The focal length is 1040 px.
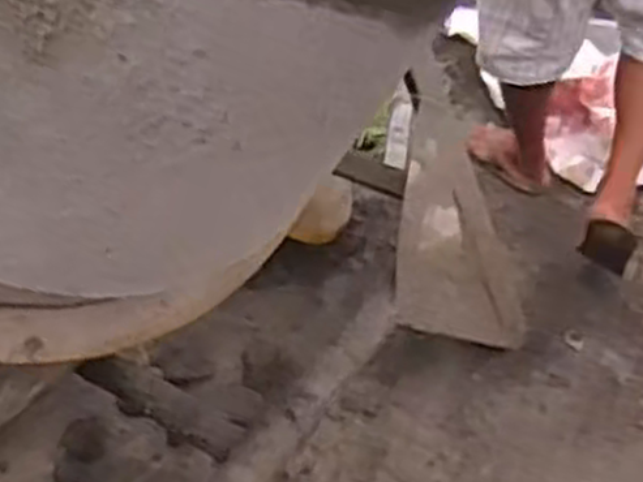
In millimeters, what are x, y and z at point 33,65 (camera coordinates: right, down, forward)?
(-198, -119, 696)

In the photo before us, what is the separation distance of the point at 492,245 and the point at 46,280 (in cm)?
86.6

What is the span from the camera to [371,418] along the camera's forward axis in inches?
61.44

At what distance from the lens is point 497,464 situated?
4.872 feet

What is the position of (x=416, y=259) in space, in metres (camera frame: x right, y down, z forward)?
(0.130, 0.029, 1.494)

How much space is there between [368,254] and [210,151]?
1022 mm

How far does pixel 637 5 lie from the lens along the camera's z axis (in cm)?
160.6

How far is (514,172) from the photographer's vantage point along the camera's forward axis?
1.93 meters

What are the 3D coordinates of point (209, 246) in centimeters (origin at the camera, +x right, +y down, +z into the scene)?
(-10.4, 0.6, 93.7)

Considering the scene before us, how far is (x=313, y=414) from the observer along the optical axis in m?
1.34

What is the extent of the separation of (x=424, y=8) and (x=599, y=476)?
91.7 cm

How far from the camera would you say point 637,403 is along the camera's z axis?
1.59 meters

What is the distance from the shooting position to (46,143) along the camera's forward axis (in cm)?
74.6

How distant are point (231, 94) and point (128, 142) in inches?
3.32

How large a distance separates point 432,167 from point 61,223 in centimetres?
76.3

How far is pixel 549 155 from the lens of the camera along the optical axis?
2.01 m

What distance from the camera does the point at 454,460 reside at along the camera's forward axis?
1495 mm
